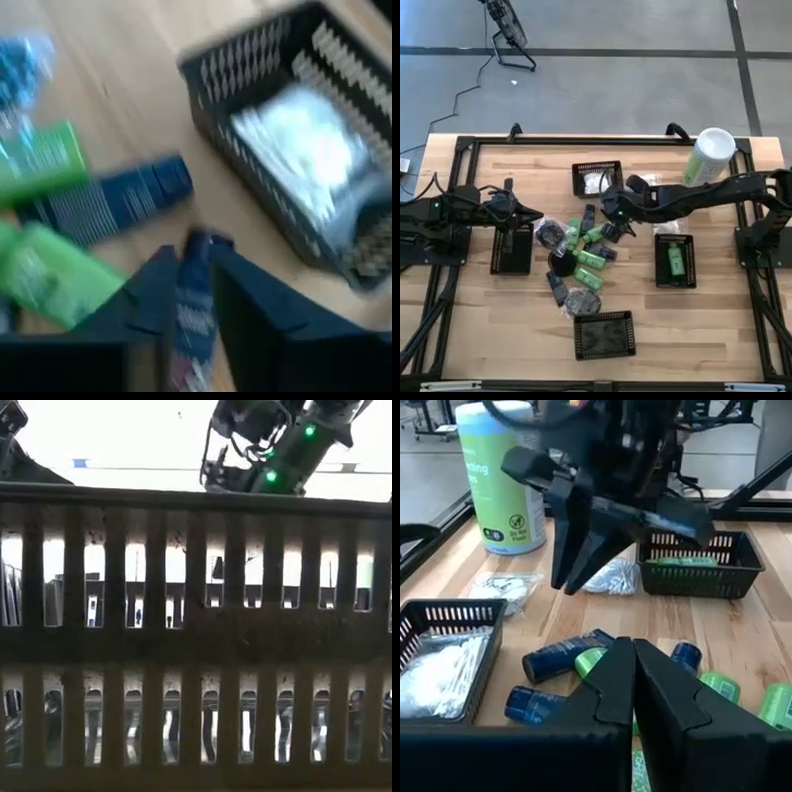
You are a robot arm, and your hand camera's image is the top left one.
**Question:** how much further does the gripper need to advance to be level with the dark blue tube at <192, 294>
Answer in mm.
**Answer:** 56

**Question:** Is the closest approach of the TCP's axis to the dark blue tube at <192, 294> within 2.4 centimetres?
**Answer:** Nope

